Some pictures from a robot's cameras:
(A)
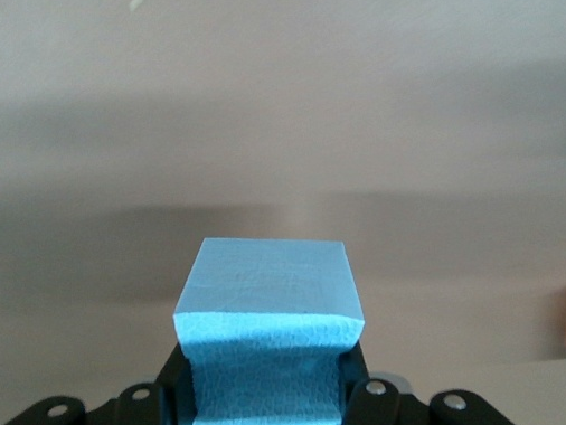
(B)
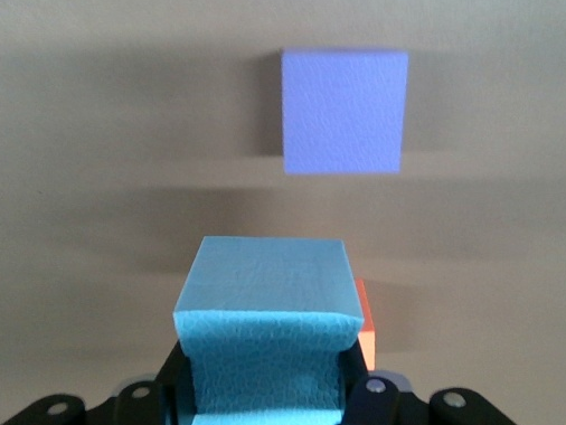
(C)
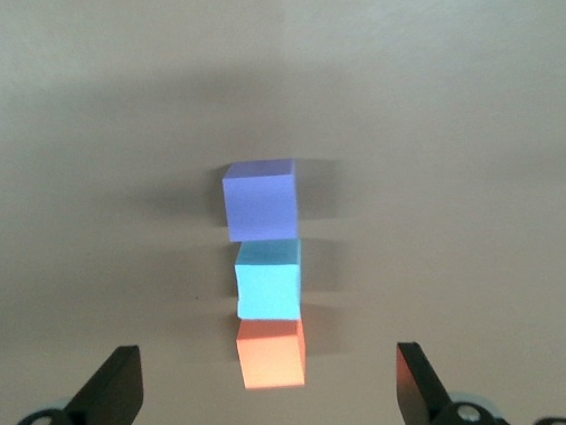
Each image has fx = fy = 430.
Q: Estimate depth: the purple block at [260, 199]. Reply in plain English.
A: I'd say 37.9 centimetres.
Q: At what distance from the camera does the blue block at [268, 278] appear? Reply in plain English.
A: It's 39.6 centimetres away.
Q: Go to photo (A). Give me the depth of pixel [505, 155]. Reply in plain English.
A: I'd say 28.5 centimetres.
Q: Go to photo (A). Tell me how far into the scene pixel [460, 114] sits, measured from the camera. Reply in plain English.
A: 27.6 centimetres.
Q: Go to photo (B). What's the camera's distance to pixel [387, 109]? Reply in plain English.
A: Around 20.8 centimetres.
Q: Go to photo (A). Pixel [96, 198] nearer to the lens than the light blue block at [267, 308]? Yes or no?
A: No
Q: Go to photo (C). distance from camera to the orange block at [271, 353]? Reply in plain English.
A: The orange block at [271, 353] sits about 44.1 centimetres away.
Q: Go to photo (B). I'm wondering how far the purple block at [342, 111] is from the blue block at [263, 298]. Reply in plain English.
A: 11.0 centimetres
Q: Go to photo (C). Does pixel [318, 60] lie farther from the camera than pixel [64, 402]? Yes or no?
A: No
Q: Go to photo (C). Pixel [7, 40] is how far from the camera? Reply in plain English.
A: I'd say 40.3 centimetres.
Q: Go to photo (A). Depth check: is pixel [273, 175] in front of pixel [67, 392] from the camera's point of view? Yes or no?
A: Yes
